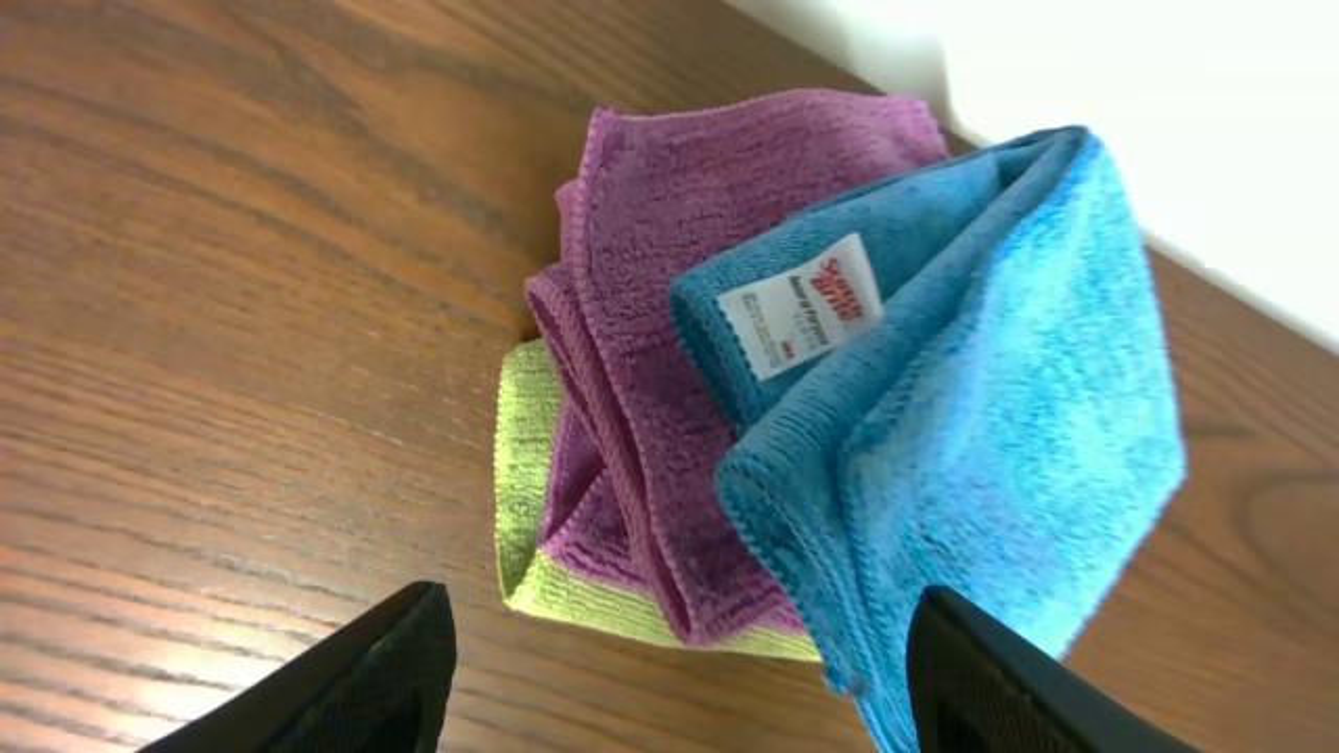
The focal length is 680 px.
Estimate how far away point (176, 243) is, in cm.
21.7
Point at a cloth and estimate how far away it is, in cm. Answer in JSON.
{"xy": [955, 459], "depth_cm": 16.2}
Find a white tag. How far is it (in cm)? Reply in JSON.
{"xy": [806, 310], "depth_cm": 15.9}
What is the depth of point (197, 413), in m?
0.218
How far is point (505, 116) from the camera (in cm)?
25.0
